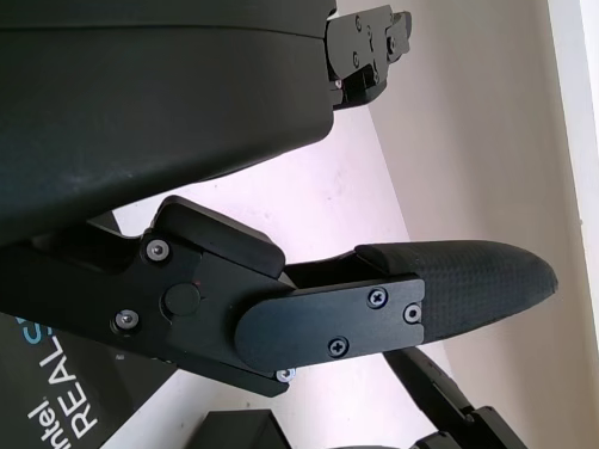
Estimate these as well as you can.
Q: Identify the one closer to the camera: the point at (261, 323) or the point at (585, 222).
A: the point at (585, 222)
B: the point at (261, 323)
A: B: the point at (261, 323)
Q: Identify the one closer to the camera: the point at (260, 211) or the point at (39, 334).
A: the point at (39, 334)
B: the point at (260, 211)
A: A: the point at (39, 334)
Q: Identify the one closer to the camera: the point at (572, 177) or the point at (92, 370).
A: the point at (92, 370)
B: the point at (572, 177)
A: A: the point at (92, 370)
